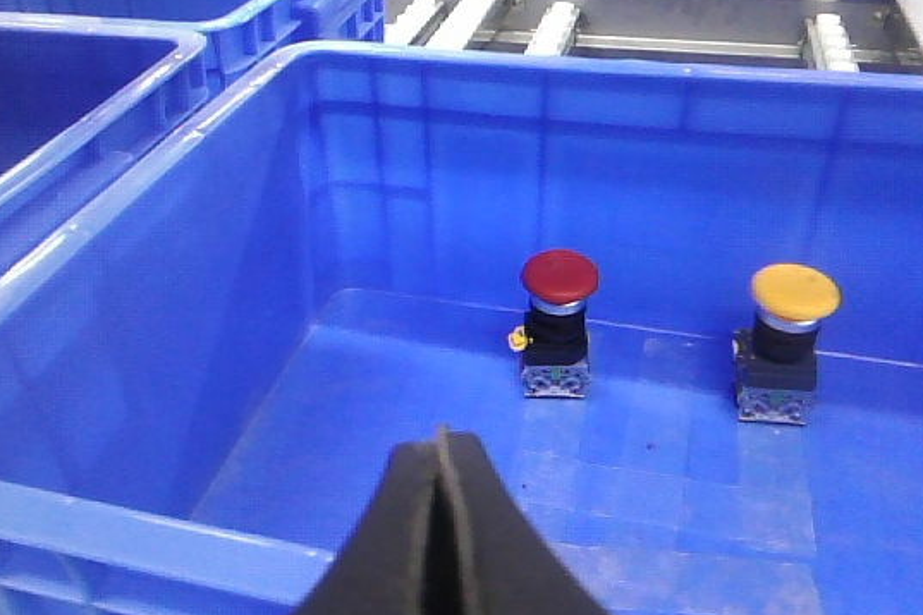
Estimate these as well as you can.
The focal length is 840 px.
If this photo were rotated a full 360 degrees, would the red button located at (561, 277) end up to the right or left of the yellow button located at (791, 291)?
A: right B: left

B

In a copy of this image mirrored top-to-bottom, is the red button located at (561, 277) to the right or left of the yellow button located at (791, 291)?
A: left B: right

A

